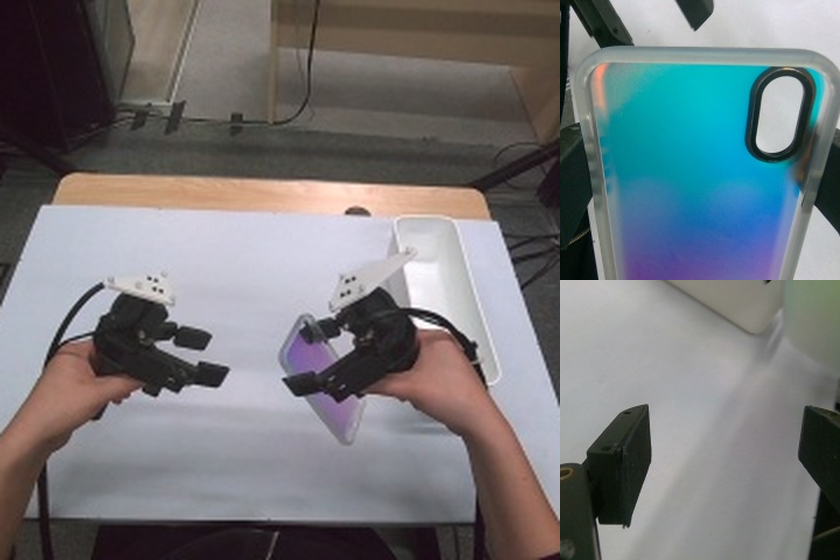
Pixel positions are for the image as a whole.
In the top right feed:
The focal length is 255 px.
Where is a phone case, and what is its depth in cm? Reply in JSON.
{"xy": [693, 192], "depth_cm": 9.2}
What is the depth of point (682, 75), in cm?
7.7
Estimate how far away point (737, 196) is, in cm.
9.2
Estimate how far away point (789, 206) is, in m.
0.09
